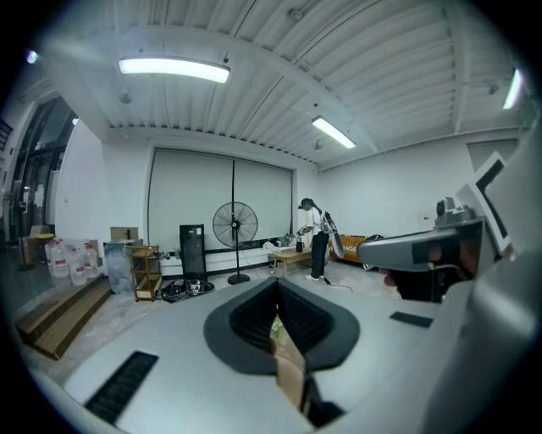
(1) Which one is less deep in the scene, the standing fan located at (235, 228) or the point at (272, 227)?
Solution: standing fan located at (235, 228)
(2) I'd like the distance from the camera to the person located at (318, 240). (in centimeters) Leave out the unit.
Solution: 206
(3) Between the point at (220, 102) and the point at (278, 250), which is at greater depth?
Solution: point at (278, 250)
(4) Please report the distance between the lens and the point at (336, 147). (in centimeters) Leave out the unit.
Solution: 277
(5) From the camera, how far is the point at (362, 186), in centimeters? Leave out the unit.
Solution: 292
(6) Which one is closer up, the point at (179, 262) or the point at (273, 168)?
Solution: point at (179, 262)
